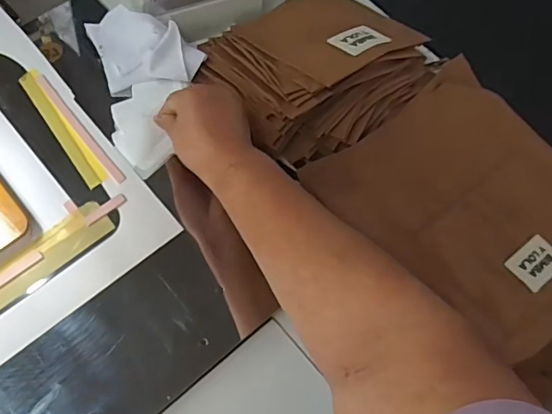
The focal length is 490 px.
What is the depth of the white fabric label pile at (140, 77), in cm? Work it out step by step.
Endpoints: (118, 6), (158, 170)
True size ~ 18.7 cm
Size in pixels = sqrt((158 - 118)**2 + (170 - 6)**2) = 169 px
Distance from the camera = focal length * true size / size in pixels = 490 * 18.7 / 169 = 54.2 cm
